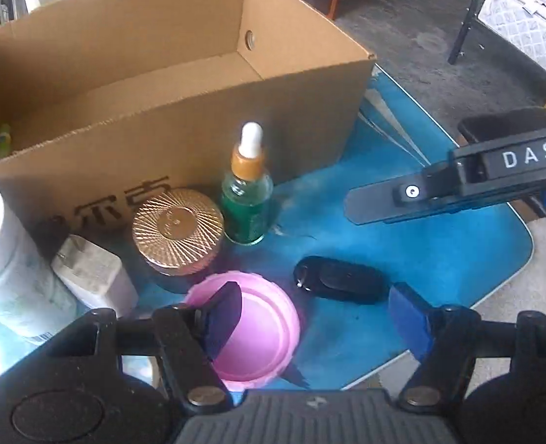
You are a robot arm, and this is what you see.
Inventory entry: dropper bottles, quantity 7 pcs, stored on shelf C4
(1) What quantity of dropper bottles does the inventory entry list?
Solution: 7 pcs
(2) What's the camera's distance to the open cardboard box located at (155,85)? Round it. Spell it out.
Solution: thirty-eight centimetres
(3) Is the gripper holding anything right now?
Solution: No, it doesn't appear to be.
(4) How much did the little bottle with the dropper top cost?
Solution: I can't tell the price of the bottle from the photo.
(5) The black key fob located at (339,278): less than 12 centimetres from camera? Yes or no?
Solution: no
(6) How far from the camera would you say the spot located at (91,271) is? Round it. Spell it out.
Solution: twenty centimetres
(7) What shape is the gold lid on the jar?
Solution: The gold lid is round.
